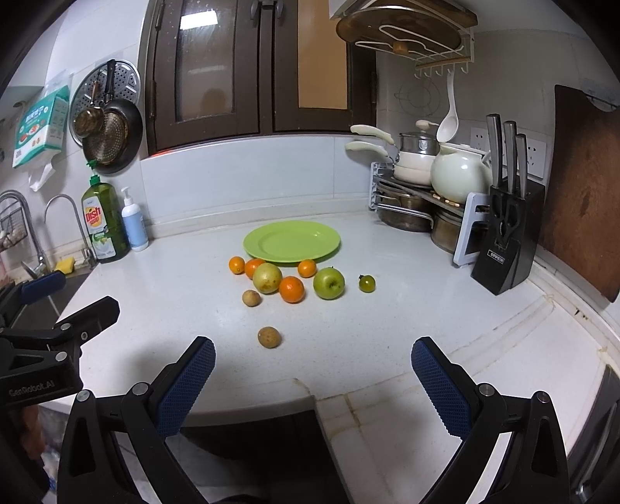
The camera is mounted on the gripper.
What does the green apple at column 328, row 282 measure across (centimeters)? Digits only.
4.9
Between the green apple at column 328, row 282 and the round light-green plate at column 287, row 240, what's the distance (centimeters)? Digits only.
23.9
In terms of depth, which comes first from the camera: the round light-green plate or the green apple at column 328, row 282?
green apple
